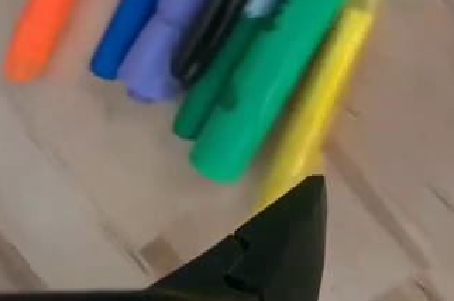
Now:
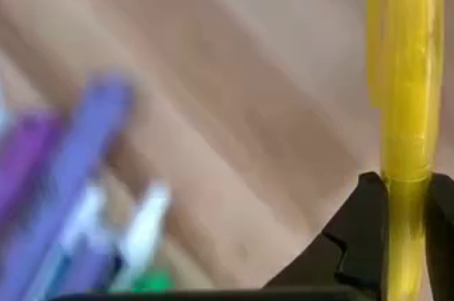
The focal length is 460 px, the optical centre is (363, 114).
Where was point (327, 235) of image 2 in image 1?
on the gripper
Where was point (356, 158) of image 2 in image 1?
out of view
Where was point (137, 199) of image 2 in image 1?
out of view
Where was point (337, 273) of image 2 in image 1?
on the gripper
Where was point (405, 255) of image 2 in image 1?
moved
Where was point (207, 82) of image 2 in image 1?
out of view
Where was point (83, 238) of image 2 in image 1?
out of view
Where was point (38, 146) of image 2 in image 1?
out of view
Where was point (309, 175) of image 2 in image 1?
out of view
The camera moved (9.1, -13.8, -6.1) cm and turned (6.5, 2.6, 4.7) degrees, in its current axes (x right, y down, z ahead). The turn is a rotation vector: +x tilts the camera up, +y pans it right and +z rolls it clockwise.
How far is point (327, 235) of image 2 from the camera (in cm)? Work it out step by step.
In image 1: it moves with the camera, so can't triangulate
Depth by eye ≈ 7.4 cm
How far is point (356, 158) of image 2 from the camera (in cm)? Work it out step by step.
In image 1: out of view, so can't triangulate
Depth by eye ≈ 18.6 cm
